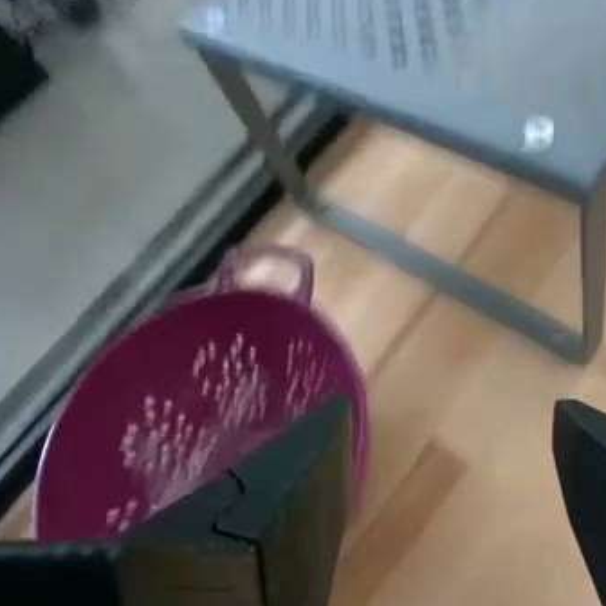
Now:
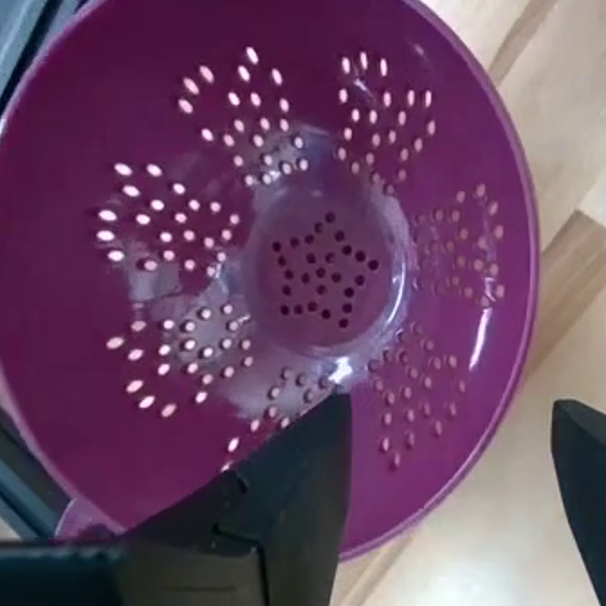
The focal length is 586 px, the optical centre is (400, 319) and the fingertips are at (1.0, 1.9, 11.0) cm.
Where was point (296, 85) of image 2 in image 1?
[264, 356]
